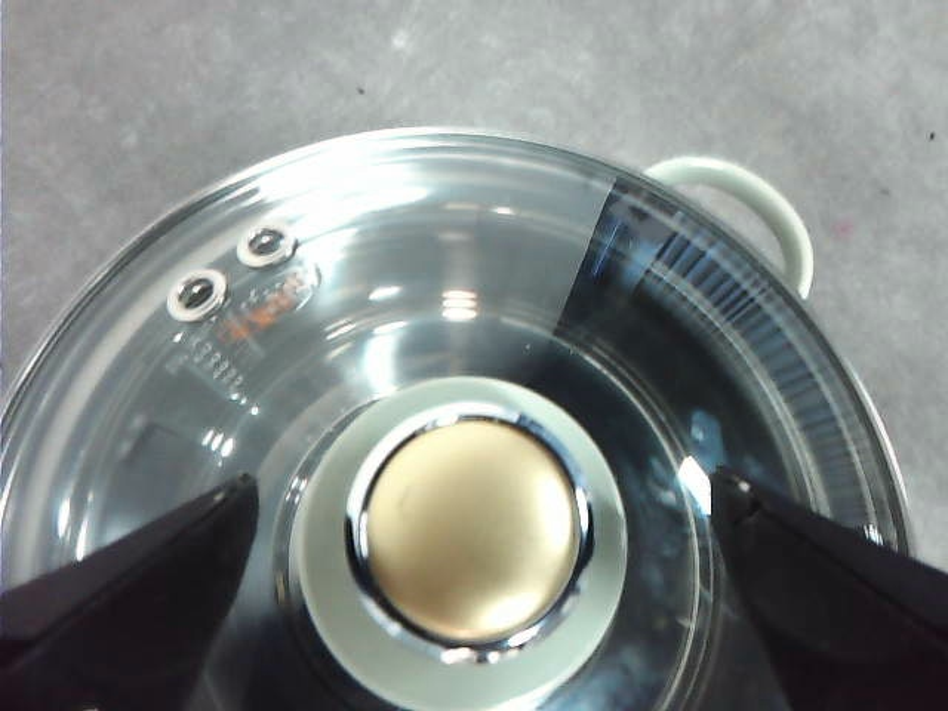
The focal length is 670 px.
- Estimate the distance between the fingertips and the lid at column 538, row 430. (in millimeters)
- Close to 16 mm.
